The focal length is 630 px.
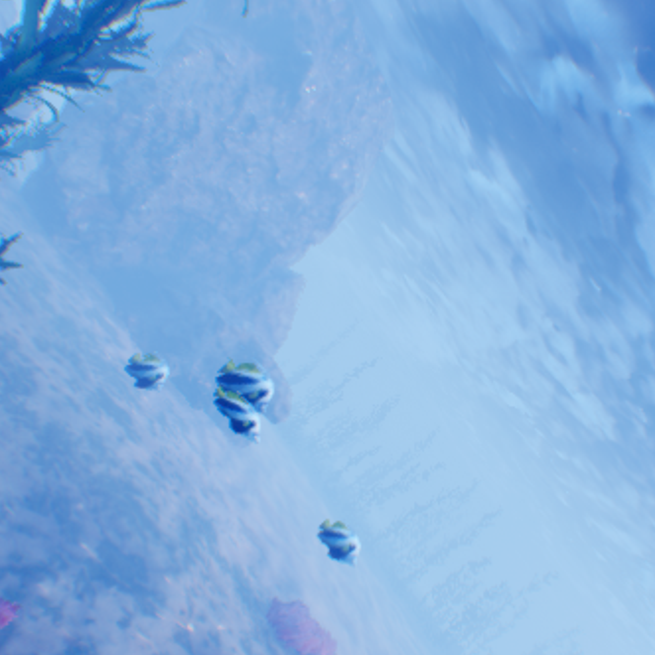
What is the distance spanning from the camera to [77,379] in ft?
48.2

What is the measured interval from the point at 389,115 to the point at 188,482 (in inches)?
666

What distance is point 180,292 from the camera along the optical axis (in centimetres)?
2342

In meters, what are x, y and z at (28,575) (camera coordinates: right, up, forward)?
(-3.99, -3.44, 9.11)

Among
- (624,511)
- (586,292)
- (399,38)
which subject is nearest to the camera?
(586,292)

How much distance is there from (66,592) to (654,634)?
47420 millimetres

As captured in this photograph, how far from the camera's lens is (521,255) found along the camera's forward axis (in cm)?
2285

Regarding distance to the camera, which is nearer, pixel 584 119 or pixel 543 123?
pixel 584 119

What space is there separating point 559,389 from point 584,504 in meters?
13.3

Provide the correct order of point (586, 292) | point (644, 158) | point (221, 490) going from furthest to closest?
point (586, 292), point (221, 490), point (644, 158)

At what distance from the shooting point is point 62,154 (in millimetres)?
20600

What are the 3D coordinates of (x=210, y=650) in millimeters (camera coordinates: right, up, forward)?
(-1945, -5565, 10777)

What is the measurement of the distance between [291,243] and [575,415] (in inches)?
599

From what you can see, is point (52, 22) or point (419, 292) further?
point (419, 292)

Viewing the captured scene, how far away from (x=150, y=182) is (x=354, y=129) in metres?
8.16

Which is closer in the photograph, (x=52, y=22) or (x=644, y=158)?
(x=52, y=22)

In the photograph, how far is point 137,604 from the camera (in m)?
10.2

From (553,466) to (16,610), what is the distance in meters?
36.0

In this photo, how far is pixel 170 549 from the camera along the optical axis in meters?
12.4

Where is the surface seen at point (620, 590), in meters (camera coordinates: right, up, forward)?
(22.37, -20.14, 43.53)

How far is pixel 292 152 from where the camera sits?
79.5ft

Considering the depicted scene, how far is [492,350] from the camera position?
34766mm

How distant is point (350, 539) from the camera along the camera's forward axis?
9.11 m
